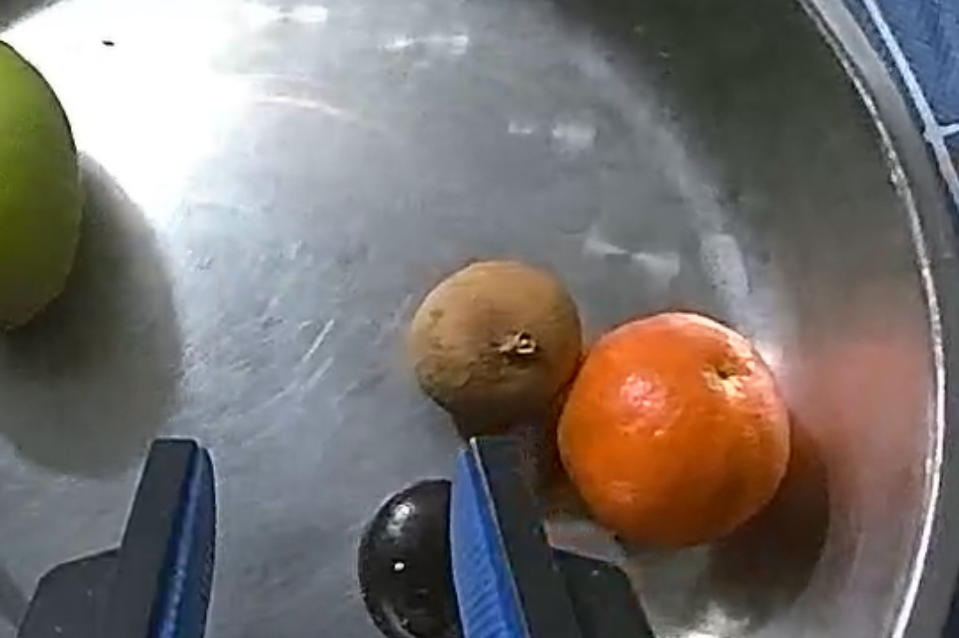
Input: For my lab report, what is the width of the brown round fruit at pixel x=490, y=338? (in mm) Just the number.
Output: 26
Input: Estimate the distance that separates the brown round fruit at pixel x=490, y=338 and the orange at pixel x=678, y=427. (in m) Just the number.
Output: 0.031
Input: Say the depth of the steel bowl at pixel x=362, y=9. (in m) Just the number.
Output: 0.202
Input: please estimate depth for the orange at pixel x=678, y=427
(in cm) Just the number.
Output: 14.4
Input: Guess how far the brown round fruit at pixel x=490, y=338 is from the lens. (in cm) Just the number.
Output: 15.7
